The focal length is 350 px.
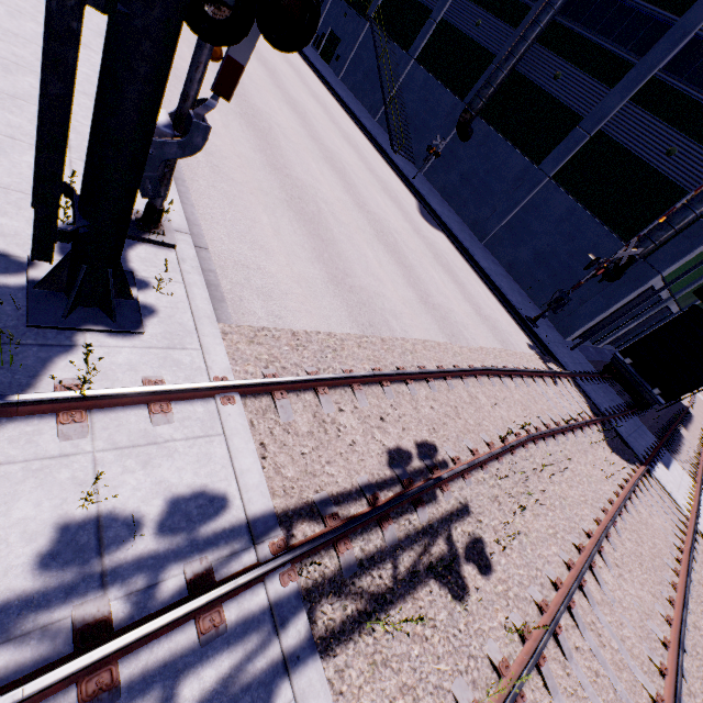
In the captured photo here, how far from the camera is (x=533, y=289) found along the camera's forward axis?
67.8 ft

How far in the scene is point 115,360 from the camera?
12.9 feet

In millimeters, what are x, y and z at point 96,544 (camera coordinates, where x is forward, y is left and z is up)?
(2881, 2093, -1580)

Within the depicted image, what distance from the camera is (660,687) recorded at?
6.04 meters

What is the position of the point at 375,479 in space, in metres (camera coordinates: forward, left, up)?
(5.16, -0.35, -1.88)

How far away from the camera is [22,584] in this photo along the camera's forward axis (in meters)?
2.52

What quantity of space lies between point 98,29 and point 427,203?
1616 cm

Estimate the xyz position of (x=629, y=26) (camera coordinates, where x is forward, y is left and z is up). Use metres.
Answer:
(17.86, -14.15, 16.49)

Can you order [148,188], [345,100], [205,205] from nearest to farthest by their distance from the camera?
[148,188] → [205,205] → [345,100]

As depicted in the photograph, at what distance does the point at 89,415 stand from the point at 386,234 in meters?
11.7

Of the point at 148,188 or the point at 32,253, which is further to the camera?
the point at 148,188

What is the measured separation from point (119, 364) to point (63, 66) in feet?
8.79

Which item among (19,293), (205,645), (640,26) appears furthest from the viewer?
(640,26)

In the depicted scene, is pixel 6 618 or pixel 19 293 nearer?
pixel 6 618

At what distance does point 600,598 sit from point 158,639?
7691 mm

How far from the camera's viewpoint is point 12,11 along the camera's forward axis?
7184 millimetres

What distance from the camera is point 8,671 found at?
226 cm

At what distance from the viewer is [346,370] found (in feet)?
20.5

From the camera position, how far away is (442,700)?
12.3ft

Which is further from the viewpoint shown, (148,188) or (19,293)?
(148,188)

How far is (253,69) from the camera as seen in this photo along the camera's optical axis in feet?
56.3

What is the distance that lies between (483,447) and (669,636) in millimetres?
5223

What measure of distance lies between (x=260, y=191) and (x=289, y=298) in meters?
4.05
